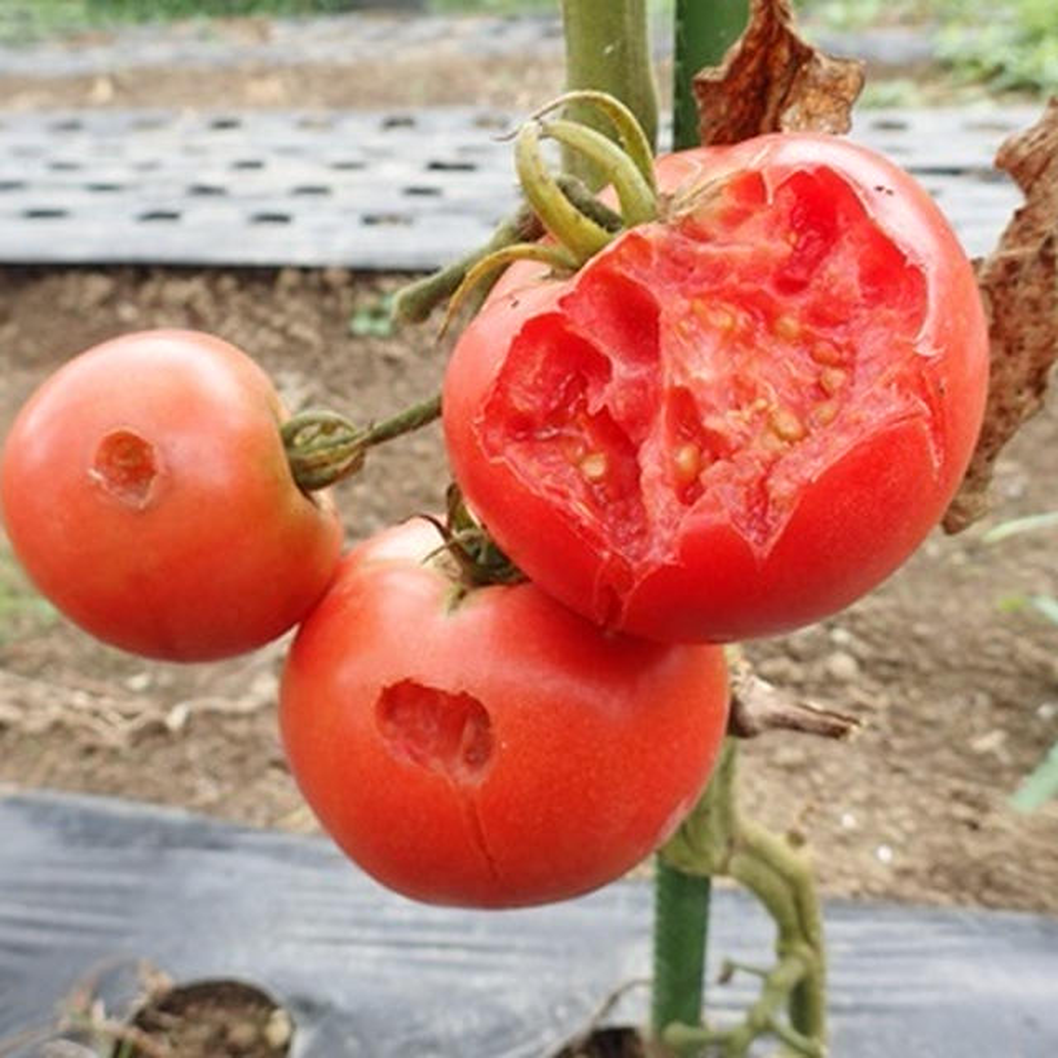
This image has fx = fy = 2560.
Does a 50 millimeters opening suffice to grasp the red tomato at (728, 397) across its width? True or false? false
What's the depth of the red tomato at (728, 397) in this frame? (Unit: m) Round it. 0.37 meters
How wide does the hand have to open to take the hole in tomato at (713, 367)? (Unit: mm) 63 millimeters
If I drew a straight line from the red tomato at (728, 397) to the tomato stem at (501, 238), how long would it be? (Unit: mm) 54 millimeters
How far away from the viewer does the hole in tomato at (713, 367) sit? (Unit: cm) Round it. 37 centimeters
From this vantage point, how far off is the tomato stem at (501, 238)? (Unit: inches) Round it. 16 inches
